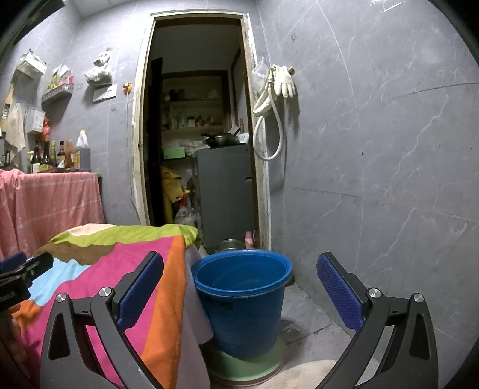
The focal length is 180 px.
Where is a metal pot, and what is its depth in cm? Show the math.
Location: (221, 139)
Edge pixels: (203, 140), (239, 139)
Span in the image = √((239 − 203)² + (140 − 139)²) = 36 px
Real span ≈ 31.7 cm
Distance = focal length × real span / span in the image = 180 × 31.7 / 36 = 158.5 cm
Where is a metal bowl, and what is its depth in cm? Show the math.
Location: (225, 245)
Edge pixels: (214, 247), (243, 242)
Span in the image = √((243 − 214)² + (247 − 242)²) = 29 px
Real span ≈ 21.9 cm
Distance = focal length × real span / span in the image = 180 × 21.9 / 29 = 135.9 cm
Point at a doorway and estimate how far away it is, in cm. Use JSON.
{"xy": [192, 91], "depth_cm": 204.3}
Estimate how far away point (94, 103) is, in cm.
73.8
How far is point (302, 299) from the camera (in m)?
0.81
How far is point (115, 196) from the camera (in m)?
0.86
